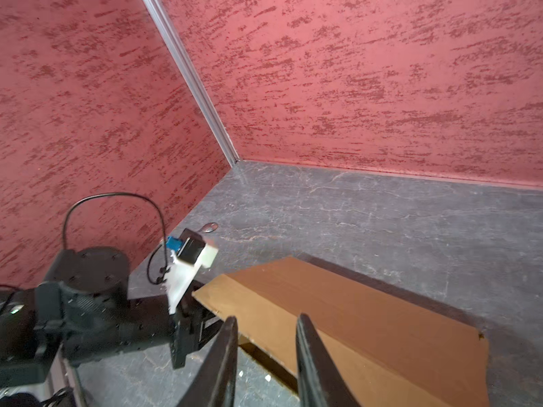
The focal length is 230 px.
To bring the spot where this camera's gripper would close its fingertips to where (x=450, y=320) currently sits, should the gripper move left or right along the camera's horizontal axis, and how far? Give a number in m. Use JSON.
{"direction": "right", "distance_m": 0.227}

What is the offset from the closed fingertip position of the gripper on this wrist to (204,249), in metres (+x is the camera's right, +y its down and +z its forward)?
(-0.081, 0.006, 0.191)

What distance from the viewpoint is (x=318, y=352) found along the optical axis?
7.3 cm

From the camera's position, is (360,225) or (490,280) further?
(360,225)

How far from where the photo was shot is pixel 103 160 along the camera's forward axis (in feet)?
2.025

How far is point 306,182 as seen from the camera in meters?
0.657

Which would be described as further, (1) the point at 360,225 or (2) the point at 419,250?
(1) the point at 360,225

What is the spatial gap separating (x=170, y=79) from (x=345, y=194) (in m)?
0.633

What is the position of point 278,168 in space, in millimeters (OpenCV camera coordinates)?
(23, -110, 762)

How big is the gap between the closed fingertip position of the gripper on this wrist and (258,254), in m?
0.451

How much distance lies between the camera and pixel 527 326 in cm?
30.3

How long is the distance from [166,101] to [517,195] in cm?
87.8

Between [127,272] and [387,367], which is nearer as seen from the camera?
[387,367]

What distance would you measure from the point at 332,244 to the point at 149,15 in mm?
778

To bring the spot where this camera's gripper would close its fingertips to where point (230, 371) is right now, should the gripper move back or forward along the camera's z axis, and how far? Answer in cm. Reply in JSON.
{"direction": "back", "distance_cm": 1.9}

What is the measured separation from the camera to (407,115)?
471mm

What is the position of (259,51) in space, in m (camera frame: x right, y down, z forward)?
(-0.031, -0.355, 0.560)

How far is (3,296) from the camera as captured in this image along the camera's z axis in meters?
0.234

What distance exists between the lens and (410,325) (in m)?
0.262

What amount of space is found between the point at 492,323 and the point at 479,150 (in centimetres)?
29.3

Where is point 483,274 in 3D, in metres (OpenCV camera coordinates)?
(0.318, 0.100, 0.357)

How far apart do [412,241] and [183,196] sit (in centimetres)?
70.1

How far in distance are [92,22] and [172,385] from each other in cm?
79.2

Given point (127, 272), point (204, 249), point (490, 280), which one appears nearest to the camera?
point (127, 272)

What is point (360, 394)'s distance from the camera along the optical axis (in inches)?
6.75

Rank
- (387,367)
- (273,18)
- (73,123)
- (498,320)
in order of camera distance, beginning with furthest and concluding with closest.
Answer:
(73,123)
(273,18)
(498,320)
(387,367)

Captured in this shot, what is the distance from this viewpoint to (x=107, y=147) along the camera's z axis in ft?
2.024
